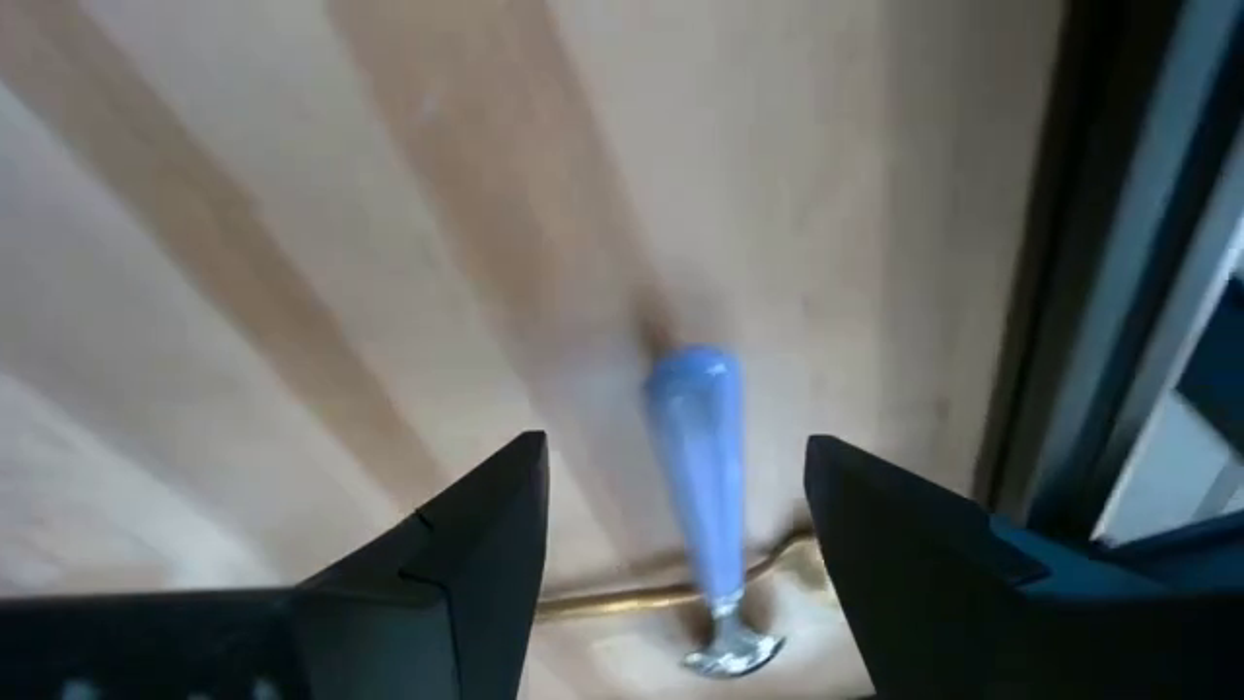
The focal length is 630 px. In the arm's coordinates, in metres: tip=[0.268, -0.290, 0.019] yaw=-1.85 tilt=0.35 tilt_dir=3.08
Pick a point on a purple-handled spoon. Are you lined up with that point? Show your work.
Purple-handled spoon: at (694, 457)
Where the gripper would land: (677, 366)
Error right in the picture ≈ 0.004 m
Error up in the picture ≈ -0.026 m
Picture right, in the arm's axes = (cos(yaw), sin(yaw)) = (cos(-1.85), sin(-1.85)) = (-0.276, -0.961)
Picture up, in the arm's axes = (-sin(yaw), cos(yaw)) = (0.961, -0.276)
Move = error right × picture right + error up × picture up = 0.004 × (-0.276, -0.961) + (-0.026) × (0.961, -0.276) = (-0.026, 0.003) m
New position = tip + move = (0.268, -0.290) + (-0.026, 0.003) = (0.242, -0.287) m
Length of the move = √((-0.026)² + 0.003²) = 0.026 m
Lined up (within 0.02 m)? 0.026 ≥ 0.02, so no
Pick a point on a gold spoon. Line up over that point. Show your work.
Gold spoon: at (613, 601)
Where the gripper would land: (677, 366)
Error right in the picture ≈ -0.016 m
Error up in the picture ≈ -0.109 m
Picture right, in the arm's axes = (cos(yaw), sin(yaw)) = (cos(-1.85), sin(-1.85)) = (-0.276, -0.961)
Picture up, in the arm's axes = (-sin(yaw), cos(yaw)) = (0.961, -0.276)
Move = error right × picture right + error up × picture up = -0.016 × (-0.276, -0.961) + (-0.109) × (0.961, -0.276) = (-0.100, 0.045) m
New position = tip + move = (0.268, -0.290) + (-0.100, 0.045) = (0.168, -0.245) m
Length of the move = √((-0.100)² + 0.045²) = 0.110 m
Lined up to begin with (within 0.02 m)? 0.110 ≥ 0.02, so no
